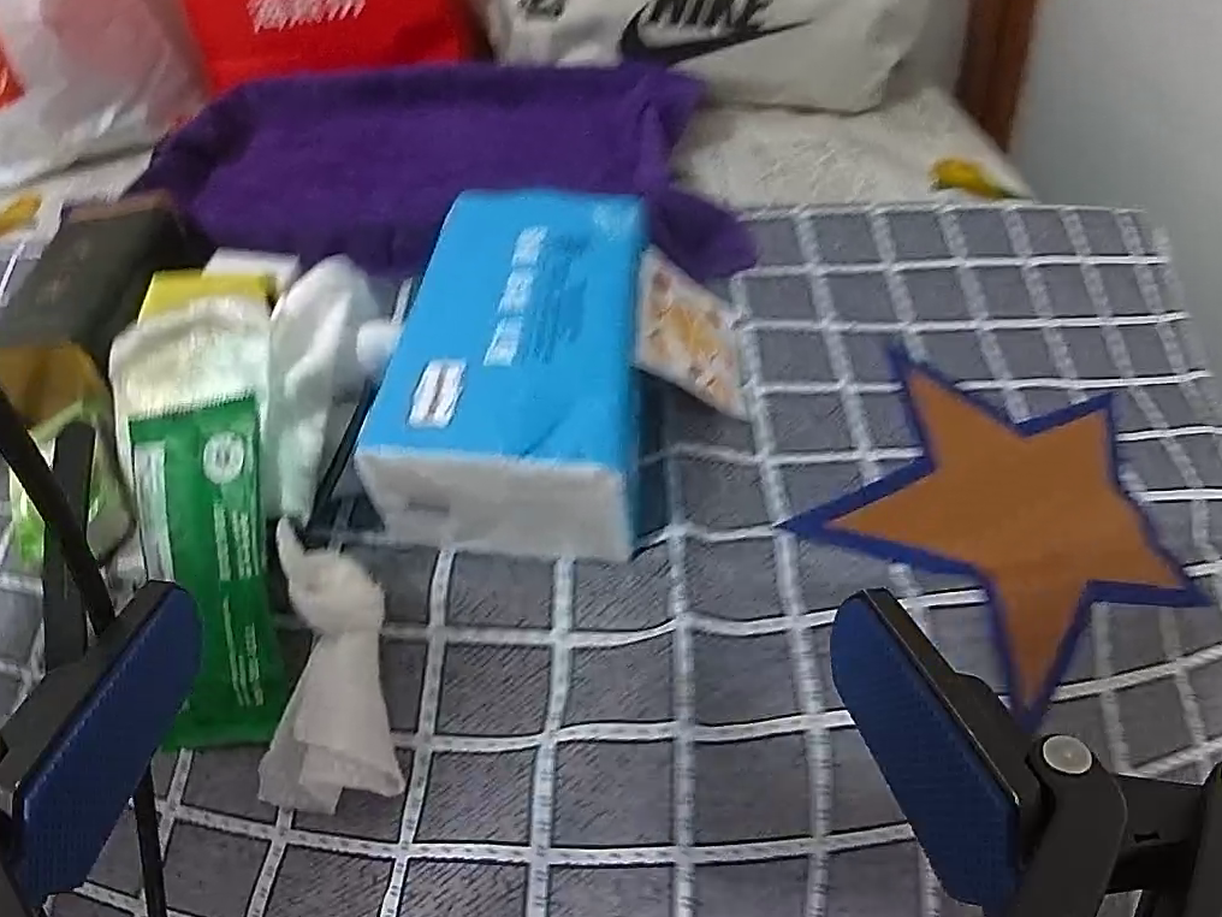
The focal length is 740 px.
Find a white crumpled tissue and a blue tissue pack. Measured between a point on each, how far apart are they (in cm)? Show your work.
White crumpled tissue: at (336, 690), depth ≈ 21.4 cm
Blue tissue pack: at (514, 364), depth ≈ 25.1 cm
Offset across the image ≈ 11.7 cm
Depth offset = 25.1 − 21.4 = 3.7 cm
Straight-line distance = √(offset across the image² + depth offset²) = √(11.7² + 3.7²) = 12.3 cm
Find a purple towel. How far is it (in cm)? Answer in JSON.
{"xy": [432, 149], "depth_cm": 48.1}
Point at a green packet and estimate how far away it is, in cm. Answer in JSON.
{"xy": [215, 545], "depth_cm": 24.4}
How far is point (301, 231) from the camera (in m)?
0.370
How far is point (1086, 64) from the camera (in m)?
0.460
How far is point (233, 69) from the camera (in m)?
0.551
